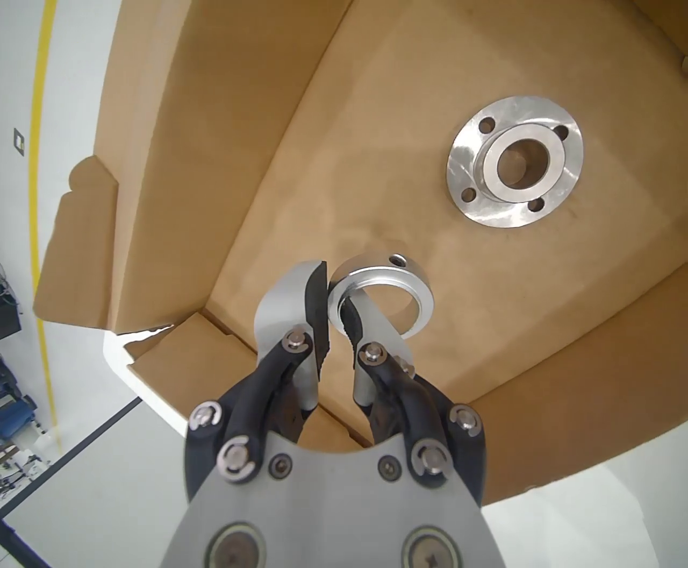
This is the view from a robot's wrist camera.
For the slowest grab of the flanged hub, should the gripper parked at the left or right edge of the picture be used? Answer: Left
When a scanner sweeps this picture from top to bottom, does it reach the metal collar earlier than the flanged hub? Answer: No
